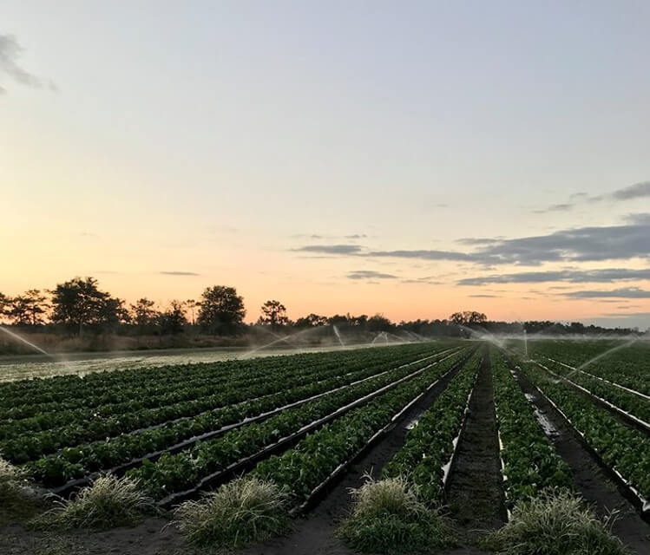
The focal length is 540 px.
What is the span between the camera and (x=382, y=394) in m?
23.8

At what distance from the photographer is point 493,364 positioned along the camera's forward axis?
40812 millimetres

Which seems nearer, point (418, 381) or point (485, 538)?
point (485, 538)

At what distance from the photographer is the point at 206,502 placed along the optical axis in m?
8.58

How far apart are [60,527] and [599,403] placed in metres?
20.8

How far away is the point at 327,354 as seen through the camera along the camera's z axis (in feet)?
183

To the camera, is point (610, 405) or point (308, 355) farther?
point (308, 355)

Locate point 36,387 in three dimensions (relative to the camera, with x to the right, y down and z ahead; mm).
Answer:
(-12665, 4811, 23797)

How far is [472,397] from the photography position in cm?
2423

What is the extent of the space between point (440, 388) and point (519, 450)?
50.9ft

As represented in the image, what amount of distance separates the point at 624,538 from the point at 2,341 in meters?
61.5

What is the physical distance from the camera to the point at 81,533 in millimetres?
7562

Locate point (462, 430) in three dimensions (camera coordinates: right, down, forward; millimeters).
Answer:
(4016, 4458, 15805)

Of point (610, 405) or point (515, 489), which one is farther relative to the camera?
point (610, 405)

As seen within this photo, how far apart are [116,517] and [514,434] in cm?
937

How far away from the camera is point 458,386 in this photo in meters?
23.3

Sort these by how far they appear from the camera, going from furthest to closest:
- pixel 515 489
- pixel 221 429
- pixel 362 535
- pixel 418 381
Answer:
pixel 418 381 > pixel 221 429 > pixel 515 489 > pixel 362 535

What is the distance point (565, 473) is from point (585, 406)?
981 centimetres

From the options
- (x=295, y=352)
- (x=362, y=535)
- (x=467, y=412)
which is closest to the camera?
(x=362, y=535)

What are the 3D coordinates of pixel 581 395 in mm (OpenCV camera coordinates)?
(11662, 5357, 24734)

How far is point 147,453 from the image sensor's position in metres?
12.0

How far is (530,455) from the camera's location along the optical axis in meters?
11.0

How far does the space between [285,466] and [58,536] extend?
3.68m
